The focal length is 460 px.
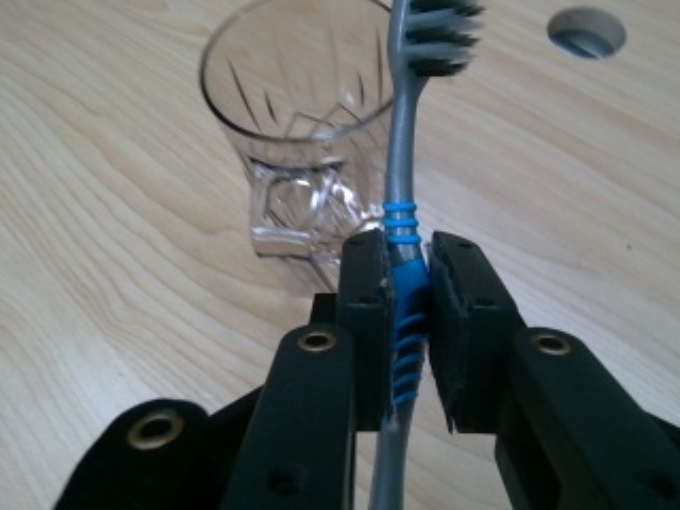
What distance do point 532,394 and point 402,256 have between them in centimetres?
4.4

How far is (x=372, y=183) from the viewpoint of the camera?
17.8 cm

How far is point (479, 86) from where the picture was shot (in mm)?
281

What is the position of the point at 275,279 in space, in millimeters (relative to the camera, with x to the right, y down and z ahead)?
(-33, 12, 239)

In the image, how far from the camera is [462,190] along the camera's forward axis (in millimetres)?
249

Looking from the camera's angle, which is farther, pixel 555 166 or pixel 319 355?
pixel 555 166

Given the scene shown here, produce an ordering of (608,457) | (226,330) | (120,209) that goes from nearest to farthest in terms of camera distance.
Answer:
1. (608,457)
2. (226,330)
3. (120,209)

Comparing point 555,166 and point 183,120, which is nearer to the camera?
point 555,166

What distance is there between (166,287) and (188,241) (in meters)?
0.03

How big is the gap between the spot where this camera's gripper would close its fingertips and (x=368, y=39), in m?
0.12

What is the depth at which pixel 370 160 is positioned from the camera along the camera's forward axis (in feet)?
0.54

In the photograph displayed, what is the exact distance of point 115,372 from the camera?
0.23 meters

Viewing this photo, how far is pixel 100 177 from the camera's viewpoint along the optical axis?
0.28 meters

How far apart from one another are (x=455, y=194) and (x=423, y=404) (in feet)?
0.37

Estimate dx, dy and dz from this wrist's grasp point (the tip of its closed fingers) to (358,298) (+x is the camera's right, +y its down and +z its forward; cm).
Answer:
(-1.3, 0.1, -3.2)

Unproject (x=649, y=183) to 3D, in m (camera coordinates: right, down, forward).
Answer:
(0.167, -0.038, 0.238)

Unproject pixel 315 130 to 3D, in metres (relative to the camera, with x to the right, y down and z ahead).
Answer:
(-0.012, -0.064, 0.240)

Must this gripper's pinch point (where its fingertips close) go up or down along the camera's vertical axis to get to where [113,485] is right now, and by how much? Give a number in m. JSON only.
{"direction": "down", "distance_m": 0.019}

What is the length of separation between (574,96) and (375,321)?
258 millimetres

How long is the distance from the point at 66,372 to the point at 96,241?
7.2 cm

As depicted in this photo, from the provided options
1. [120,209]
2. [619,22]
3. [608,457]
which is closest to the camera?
[608,457]

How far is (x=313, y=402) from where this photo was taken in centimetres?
6.0

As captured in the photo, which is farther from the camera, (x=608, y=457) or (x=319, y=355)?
(x=319, y=355)

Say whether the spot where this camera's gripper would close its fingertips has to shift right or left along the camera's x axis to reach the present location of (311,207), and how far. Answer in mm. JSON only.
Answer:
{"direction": "left", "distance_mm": 26}

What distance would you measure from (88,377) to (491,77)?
280 mm

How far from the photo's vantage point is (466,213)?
0.24 meters

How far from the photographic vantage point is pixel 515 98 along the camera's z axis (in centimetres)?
27.4
